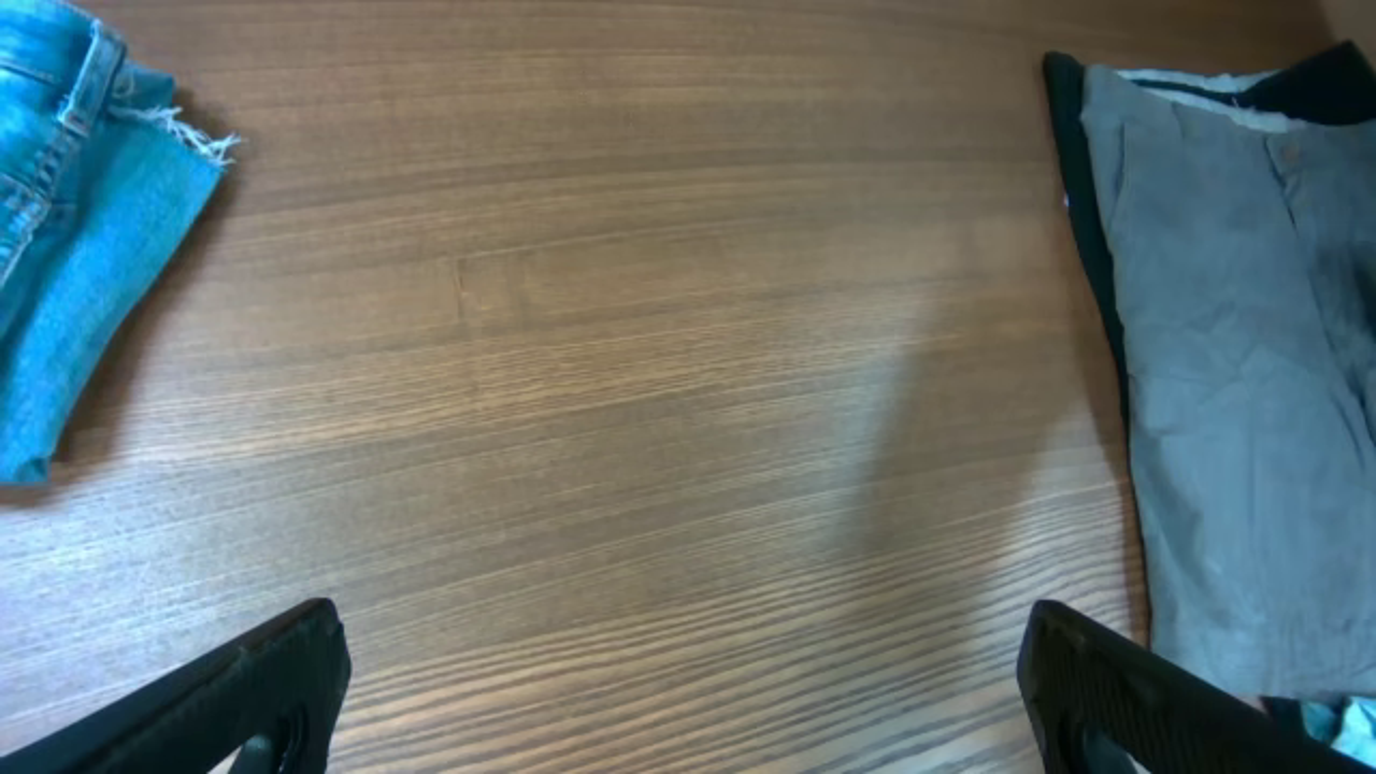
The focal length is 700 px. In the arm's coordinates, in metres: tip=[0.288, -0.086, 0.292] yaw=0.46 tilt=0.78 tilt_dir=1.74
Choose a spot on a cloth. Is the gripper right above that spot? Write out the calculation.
Cloth: at (112, 170)
Where the gripper would land: (532, 601)
Error right in the image ≈ -0.225 m
Error up in the image ≈ 0.206 m
Image right, in the arm's axes = (cos(yaw), sin(yaw)) = (cos(0.46), sin(0.46)) = (0.896, 0.444)
Image up, in the arm's axes = (-sin(yaw), cos(yaw)) = (-0.444, 0.896)
Move = error right × image right + error up × image up = -0.225 × (0.896, 0.444) + 0.206 × (-0.444, 0.896) = (-0.293, 0.085) m
New position = tip + move = (0.288, -0.086) + (-0.293, 0.085) = (-0.005, -0.001) m
Length of the move = √((-0.293)² + 0.085²) = 0.305 m
Lined up (within 0.02 m)? 0.305 ≥ 0.02, so no
